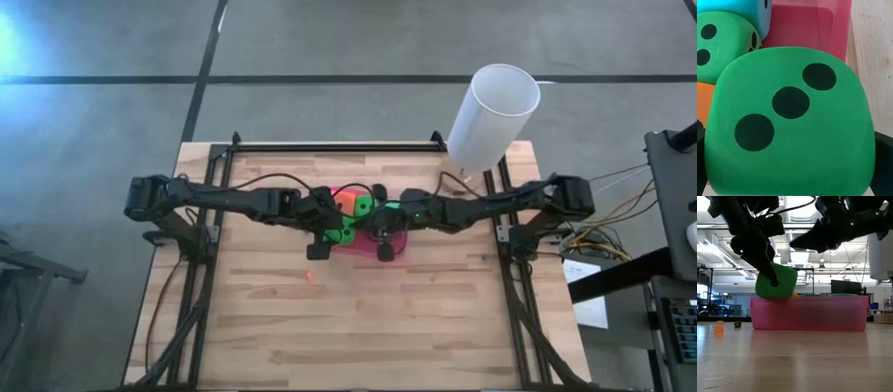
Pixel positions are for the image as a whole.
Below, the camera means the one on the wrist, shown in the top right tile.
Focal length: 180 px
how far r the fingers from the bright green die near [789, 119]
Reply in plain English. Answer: The bright green die near [789, 119] sits 0.036 meters from the gripper's fingertips.
